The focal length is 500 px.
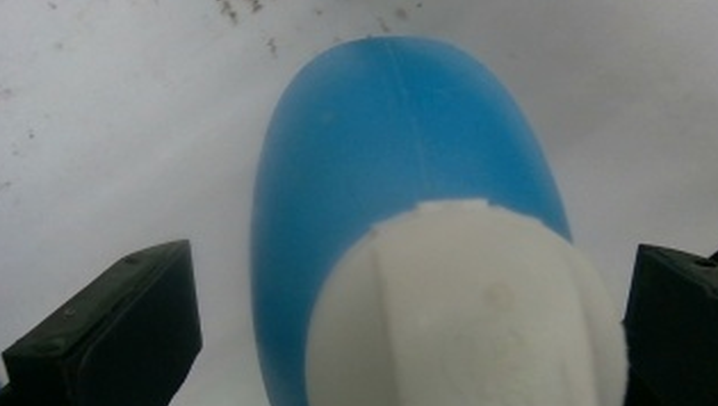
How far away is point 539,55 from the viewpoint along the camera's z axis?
245 mm

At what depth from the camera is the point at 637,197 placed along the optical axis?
0.246 metres

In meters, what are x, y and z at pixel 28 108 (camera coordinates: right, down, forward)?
(-0.154, -0.044, 0.232)

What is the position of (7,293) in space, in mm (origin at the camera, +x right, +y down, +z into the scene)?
(-163, 42, 227)

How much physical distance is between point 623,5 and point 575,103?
0.055m

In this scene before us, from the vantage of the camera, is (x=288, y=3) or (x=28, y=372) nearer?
(x=28, y=372)

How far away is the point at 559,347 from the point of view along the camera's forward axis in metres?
0.041

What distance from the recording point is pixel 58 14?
23.4 centimetres

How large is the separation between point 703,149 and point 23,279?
336 mm

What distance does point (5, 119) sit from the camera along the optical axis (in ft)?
0.757

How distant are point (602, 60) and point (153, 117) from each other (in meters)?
0.219

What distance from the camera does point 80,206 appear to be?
0.759 ft

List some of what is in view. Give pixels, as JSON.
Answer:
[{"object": "white cap", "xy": [463, 356]}]

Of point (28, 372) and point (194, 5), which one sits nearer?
point (28, 372)

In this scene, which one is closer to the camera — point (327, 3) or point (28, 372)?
point (28, 372)

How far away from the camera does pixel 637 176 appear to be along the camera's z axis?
24.6 cm

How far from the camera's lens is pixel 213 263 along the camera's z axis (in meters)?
0.233
